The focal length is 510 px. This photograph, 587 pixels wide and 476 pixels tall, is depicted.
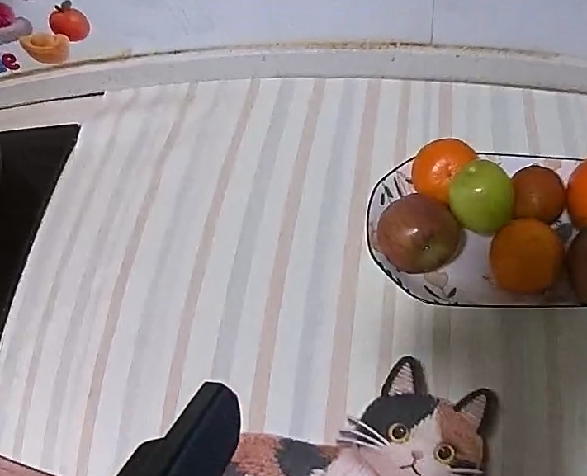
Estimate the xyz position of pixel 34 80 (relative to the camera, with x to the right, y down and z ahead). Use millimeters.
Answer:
(-383, -218, 635)

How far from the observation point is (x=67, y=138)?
60.5cm

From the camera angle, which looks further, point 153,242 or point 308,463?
point 153,242

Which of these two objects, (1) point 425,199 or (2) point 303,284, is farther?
(2) point 303,284

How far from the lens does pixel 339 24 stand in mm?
517

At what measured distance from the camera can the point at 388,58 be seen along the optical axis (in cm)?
53.2

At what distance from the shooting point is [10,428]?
0.425 meters

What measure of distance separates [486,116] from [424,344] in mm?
265

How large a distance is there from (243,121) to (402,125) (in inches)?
6.92

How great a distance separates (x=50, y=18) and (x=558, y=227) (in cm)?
63.6

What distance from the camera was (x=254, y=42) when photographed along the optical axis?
55.9 cm

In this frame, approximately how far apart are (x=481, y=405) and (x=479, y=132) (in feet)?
0.933

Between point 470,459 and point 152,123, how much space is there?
0.493m

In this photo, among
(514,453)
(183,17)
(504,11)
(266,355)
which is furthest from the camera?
(183,17)

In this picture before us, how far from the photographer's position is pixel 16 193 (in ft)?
1.882

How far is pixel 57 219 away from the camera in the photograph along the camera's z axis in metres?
0.540

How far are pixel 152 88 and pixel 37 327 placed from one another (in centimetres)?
32.3

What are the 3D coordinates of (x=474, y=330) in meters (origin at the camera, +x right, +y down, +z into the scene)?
(0.147, 0.077, 0.394)

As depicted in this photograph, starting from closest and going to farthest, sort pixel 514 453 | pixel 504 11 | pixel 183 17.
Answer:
pixel 514 453
pixel 504 11
pixel 183 17

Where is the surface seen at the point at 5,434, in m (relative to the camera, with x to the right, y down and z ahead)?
(-0.300, 0.186, 0.422)

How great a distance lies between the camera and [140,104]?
60.9cm

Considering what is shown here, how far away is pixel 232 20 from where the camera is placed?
53.5 cm

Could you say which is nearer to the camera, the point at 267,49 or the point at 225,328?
the point at 225,328
